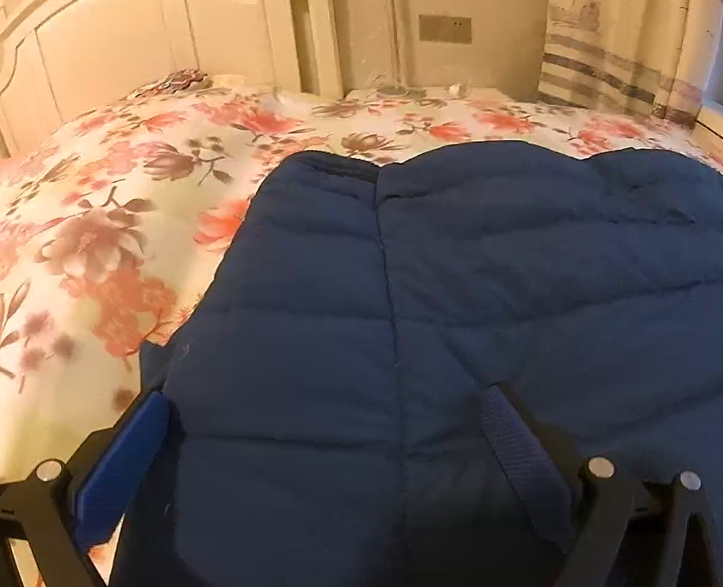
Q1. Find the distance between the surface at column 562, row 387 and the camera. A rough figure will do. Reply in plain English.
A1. In camera coordinates, the surface at column 562, row 387 has a depth of 10 centimeters.

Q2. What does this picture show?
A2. It shows a gripper with blue pads at a dark blue quilted garment on a bed with a flowered cover.

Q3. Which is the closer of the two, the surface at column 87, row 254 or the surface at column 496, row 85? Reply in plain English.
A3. Of the two, the surface at column 87, row 254 and the surface at column 496, row 85, the one nearest the camera is the surface at column 87, row 254.

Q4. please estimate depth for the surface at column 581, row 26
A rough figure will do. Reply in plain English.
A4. Looking through the camera, the surface at column 581, row 26 is about 67 centimeters away.

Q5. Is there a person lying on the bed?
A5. No, nobody can be seen on the bed.

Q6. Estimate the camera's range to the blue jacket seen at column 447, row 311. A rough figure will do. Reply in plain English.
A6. Along the camera's viewing axis, the blue jacket seen at column 447, row 311 is 13 centimeters out.

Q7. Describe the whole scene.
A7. A dark blue quilted garment is in front of the camera, over a bed with a pale cover printed with red, pink and brown flowers. Two black gripper jaws with blue pads reach in from the bottom of the view. Behind the bed are a cream-coloured headboard or panel, a wall with a socket or switch plate, and a striped curtain.

